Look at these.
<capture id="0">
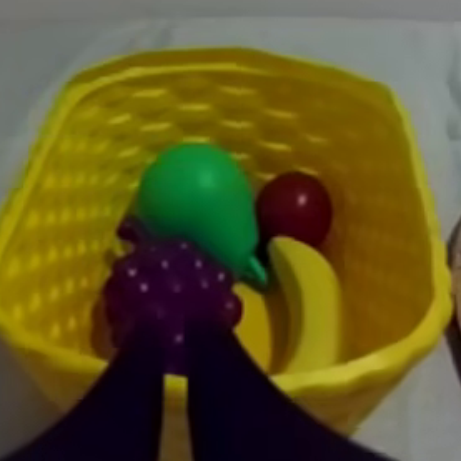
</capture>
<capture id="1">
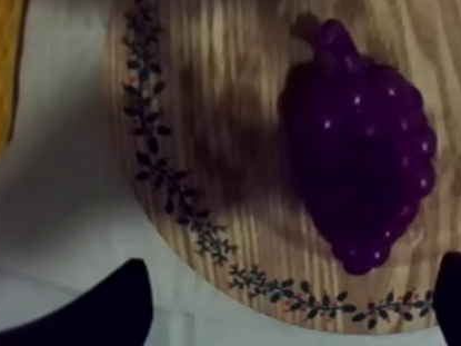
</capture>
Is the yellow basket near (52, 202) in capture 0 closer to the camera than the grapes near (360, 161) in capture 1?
no
